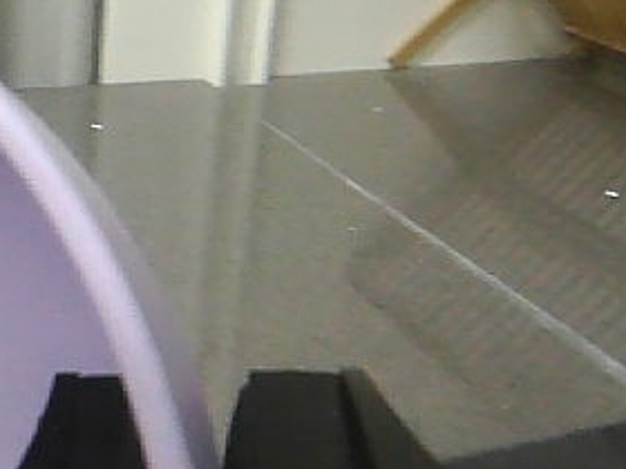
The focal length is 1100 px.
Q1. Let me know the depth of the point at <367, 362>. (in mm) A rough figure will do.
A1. 668

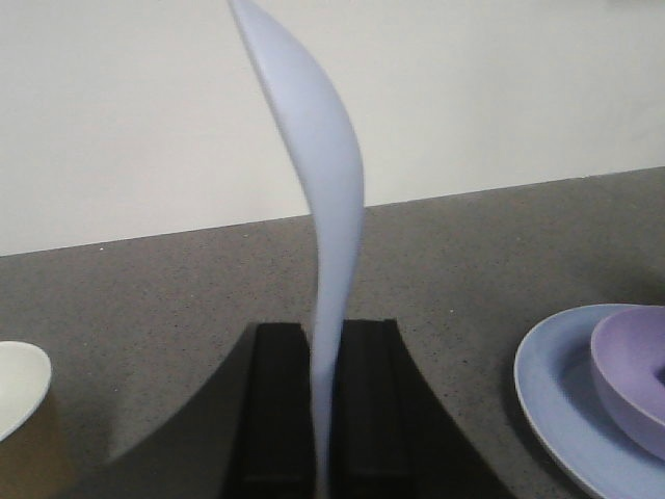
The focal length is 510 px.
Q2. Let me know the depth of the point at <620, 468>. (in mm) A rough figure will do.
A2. 347

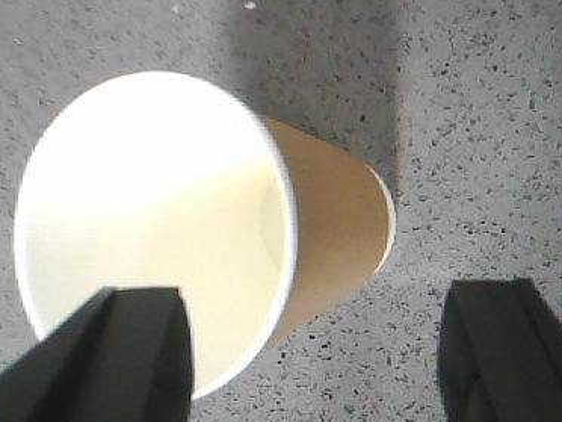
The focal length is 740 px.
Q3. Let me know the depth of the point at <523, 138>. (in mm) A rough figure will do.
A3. 285

